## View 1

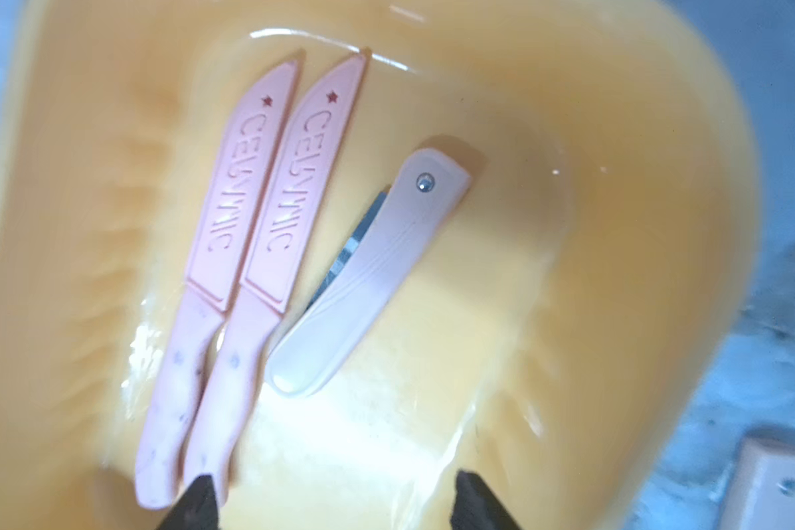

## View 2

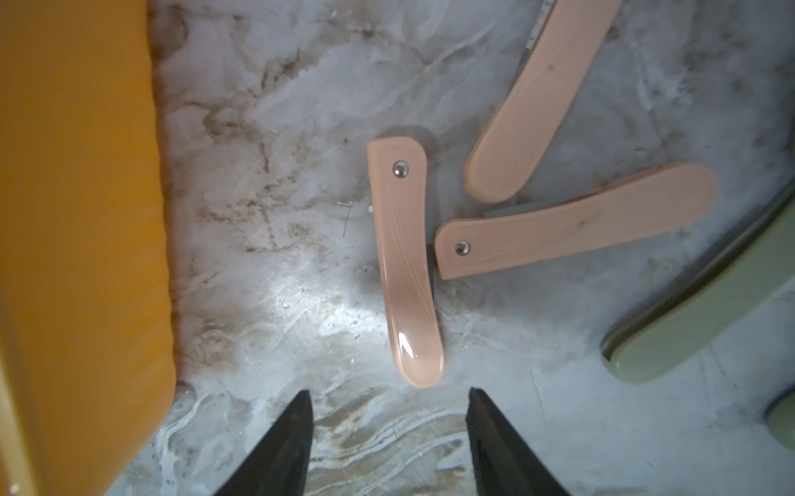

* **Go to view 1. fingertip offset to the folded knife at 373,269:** right: 1 centimetre / up: 1 centimetre / forward: 7 centimetres
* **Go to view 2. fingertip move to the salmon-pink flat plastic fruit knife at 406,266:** right: 0 centimetres / up: 3 centimetres / forward: 3 centimetres
